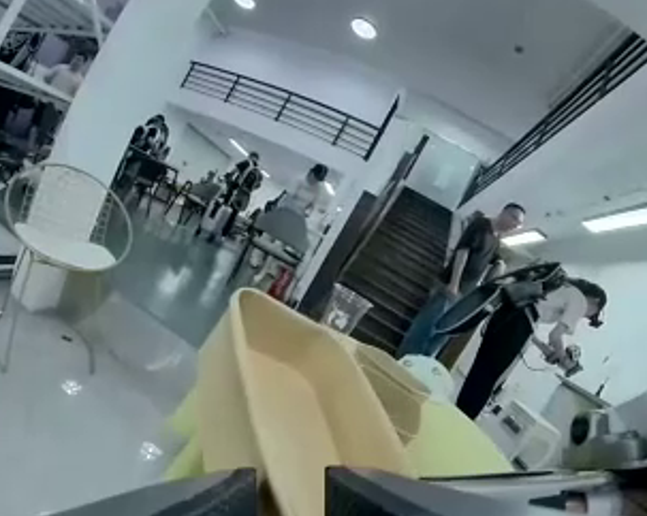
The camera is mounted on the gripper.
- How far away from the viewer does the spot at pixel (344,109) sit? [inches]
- The spot at pixel (344,109) has a depth from the camera of 279.4 in.
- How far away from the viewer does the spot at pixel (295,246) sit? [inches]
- The spot at pixel (295,246) has a depth from the camera of 99.2 in.
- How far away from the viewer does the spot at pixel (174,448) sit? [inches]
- The spot at pixel (174,448) has a depth from the camera of 37.9 in.
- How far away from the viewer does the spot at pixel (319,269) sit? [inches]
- The spot at pixel (319,269) has a depth from the camera of 116.3 in.
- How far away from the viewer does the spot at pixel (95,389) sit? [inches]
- The spot at pixel (95,389) has a depth from the camera of 39.7 in.
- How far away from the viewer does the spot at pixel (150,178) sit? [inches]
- The spot at pixel (150,178) has a depth from the camera of 143.6 in.
